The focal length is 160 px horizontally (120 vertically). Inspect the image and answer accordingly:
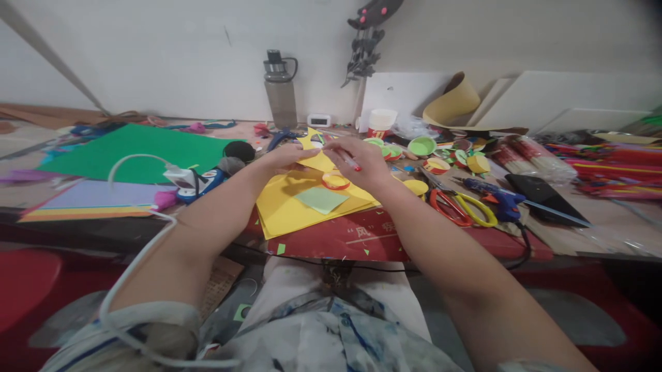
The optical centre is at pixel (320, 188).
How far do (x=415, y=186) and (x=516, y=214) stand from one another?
166 mm

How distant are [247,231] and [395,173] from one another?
1.269 feet

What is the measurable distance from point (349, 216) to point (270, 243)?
14.7 centimetres

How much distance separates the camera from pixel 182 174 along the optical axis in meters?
0.276

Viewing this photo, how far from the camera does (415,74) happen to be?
0.465m

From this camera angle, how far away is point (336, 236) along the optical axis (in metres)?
0.264

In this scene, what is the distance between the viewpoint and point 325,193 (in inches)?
13.25

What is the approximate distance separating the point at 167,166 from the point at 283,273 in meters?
0.422

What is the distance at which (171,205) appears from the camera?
1.056 feet

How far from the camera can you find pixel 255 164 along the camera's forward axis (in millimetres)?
284

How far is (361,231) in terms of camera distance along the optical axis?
273mm

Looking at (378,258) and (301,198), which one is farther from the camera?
(301,198)

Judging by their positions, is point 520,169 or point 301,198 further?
point 520,169

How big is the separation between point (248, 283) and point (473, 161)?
1.177 metres

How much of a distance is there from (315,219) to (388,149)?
12.60 inches

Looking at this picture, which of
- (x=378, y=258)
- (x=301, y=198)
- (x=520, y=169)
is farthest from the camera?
(x=520, y=169)

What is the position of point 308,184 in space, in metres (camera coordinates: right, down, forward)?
(-0.027, -0.011, 0.359)

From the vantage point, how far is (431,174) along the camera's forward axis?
0.387 meters

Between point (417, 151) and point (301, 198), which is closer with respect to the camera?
point (301, 198)

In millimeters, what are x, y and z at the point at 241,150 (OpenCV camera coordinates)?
(-203, -128, 418)

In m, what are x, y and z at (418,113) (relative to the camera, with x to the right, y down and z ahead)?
(0.298, -0.301, 0.501)

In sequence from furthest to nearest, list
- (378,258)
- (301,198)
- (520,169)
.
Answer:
(520,169) > (301,198) > (378,258)

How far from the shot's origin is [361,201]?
1.051 ft
